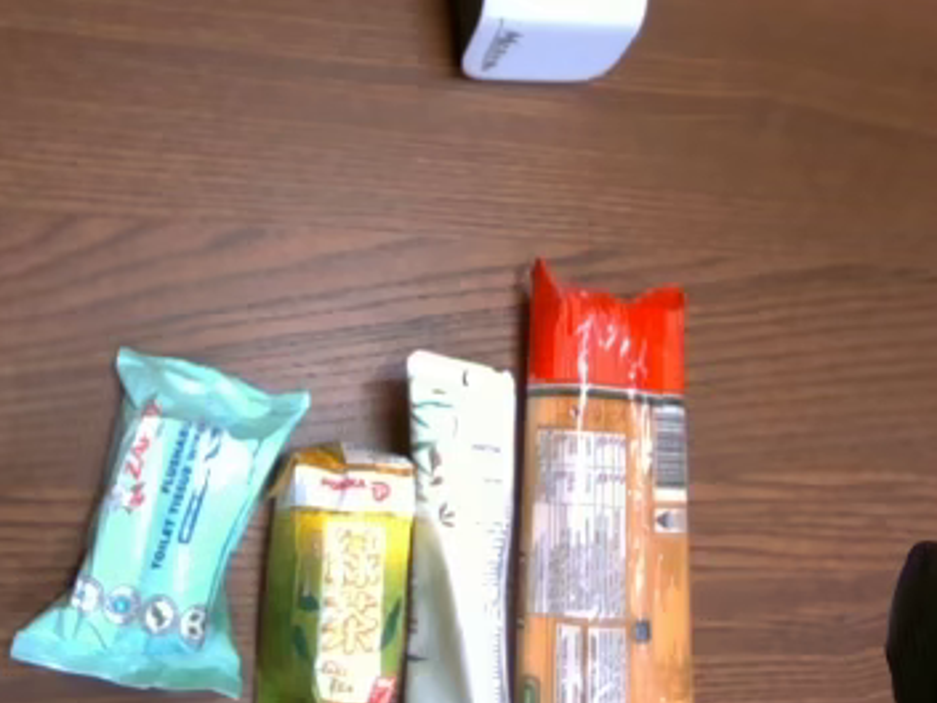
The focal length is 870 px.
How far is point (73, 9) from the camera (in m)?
0.414
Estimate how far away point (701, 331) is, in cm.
46.7
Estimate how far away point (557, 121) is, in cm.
47.5
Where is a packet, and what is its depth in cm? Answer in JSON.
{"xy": [137, 629], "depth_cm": 33.0}
